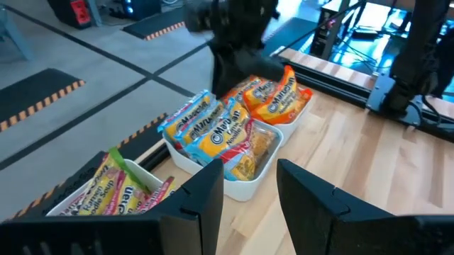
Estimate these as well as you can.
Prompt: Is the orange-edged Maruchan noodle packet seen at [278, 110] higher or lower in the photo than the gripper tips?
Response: In the photo, the orange-edged Maruchan noodle packet seen at [278, 110] appears higher than the gripper tips.

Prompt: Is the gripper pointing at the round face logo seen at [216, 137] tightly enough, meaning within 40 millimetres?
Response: No.

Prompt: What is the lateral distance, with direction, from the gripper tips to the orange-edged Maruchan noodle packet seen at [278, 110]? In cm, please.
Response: Should be 9 centimetres to the right.

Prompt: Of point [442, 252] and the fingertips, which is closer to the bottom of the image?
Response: Point [442, 252] is closer to the bottom edge than the fingertips.

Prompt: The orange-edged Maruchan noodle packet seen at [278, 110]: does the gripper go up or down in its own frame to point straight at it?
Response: It's down.

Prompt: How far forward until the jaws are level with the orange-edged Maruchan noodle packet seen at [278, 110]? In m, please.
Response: Estimated 0.35 metres.

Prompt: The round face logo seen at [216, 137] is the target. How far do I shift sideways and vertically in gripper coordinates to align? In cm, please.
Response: You'd move 3 centimetres to the left and 9 centimetres down.

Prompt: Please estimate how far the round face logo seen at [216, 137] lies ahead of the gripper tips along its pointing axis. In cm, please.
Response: I'd say 27 centimetres.

